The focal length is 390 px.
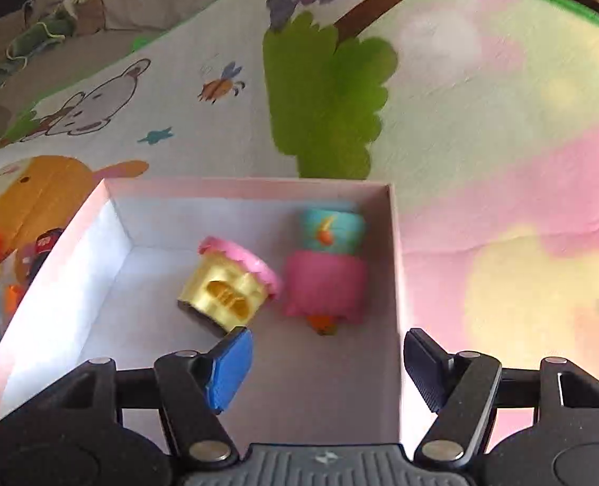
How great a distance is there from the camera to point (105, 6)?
1265mm

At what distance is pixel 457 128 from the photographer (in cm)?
24.4

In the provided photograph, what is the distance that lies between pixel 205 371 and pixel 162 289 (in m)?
0.164

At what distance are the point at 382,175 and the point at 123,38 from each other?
1.326 meters

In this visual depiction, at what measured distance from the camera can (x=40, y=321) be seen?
0.184 m

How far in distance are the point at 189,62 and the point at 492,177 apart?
0.519 m

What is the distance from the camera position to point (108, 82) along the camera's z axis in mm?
658

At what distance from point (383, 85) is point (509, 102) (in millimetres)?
99

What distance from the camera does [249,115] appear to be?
41.7 centimetres

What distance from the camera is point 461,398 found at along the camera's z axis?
0.229 ft

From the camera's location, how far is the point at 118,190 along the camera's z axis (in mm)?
251

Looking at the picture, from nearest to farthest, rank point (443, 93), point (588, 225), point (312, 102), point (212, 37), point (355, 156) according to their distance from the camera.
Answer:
point (588, 225), point (443, 93), point (355, 156), point (312, 102), point (212, 37)

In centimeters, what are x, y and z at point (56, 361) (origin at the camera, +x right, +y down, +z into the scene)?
(-14.3, 6.9, 19.1)

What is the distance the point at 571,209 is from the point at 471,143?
0.080 meters

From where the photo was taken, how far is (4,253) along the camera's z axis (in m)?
0.296

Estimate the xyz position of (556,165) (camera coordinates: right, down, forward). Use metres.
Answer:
(0.162, -0.049, 0.208)

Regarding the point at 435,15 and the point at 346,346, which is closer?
the point at 346,346

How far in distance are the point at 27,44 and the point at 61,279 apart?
1499mm

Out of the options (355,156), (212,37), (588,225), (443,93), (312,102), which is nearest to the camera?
(588,225)

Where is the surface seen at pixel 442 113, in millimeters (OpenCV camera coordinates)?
(99, -90, 251)

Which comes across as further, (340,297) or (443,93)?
(443,93)

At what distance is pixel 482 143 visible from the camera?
234 millimetres

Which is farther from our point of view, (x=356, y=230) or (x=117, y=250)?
(x=117, y=250)
